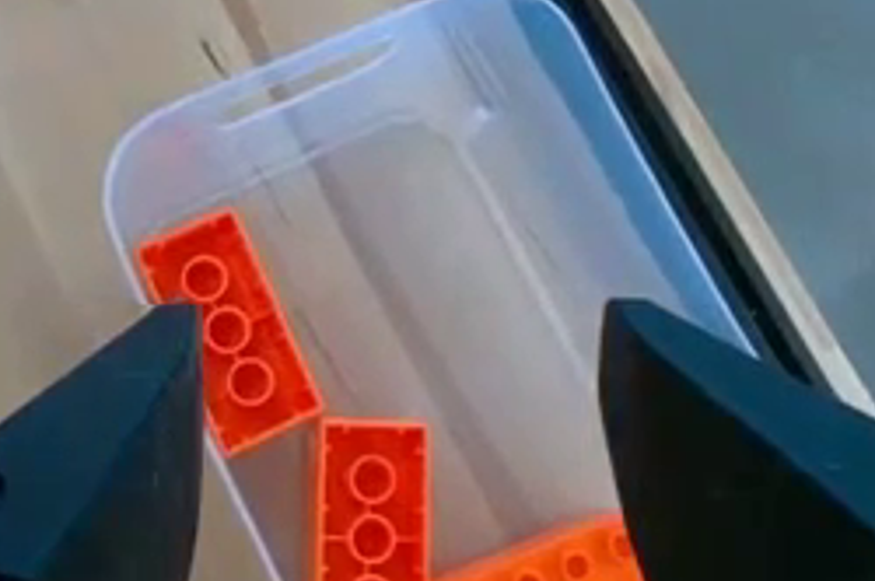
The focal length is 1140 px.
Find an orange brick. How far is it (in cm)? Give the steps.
Pixel: (369, 498)
Opposite edges: (316, 540), (428, 540)
Size in the image = 428 - 316 = 112 px
Actual size ~ 3.2 cm
Depth = focal length * actual size / size in the image = 1140 * 3.2 / 112 = 32.6 cm
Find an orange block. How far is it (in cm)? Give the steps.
Pixel: (197, 260)
Opposite edges: (183, 229), (275, 433)
Size in the image = sqrt((275 - 183)**2 + (433 - 229)**2) = 224 px
Actual size ~ 6.6 cm
Depth = focal length * actual size / size in the image = 1140 * 6.6 / 224 = 33.6 cm
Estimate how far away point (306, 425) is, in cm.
35.4
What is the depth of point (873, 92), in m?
1.488
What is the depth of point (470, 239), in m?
0.384
